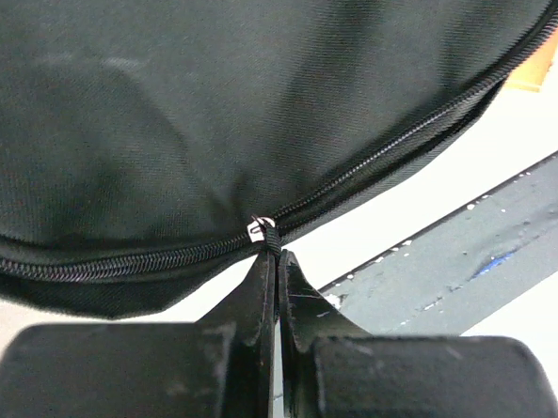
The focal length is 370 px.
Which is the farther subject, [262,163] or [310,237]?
[310,237]

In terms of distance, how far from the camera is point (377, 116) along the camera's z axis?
17.9 centimetres

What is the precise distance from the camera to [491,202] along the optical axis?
26.3cm

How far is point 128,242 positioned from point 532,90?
0.239 meters

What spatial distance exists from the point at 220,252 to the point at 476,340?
13.8 cm

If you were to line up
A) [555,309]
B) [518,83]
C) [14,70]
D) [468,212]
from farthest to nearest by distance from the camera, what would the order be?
1. [555,309]
2. [468,212]
3. [518,83]
4. [14,70]

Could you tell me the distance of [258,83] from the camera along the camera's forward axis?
0.159m

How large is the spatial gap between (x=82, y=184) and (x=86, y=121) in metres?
0.026

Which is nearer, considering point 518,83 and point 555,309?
point 518,83

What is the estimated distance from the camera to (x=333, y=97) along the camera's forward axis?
0.556 feet

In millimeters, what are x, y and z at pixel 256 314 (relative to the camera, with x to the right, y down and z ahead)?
(-5, 24, 84)

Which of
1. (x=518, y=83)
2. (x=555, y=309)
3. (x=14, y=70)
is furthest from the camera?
(x=555, y=309)

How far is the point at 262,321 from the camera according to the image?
8.0cm

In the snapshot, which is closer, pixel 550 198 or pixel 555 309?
pixel 550 198

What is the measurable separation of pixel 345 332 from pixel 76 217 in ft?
0.426

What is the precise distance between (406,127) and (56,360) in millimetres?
183

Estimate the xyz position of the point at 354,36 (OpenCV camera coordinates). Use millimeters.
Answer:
(34, -77, 164)

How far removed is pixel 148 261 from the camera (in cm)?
15.8

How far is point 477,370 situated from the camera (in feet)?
0.103

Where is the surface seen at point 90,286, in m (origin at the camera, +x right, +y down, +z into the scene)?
(-0.080, 0.033, 0.155)

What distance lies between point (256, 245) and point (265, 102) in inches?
2.48

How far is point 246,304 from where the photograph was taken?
3.56 inches

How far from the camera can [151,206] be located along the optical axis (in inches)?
6.43
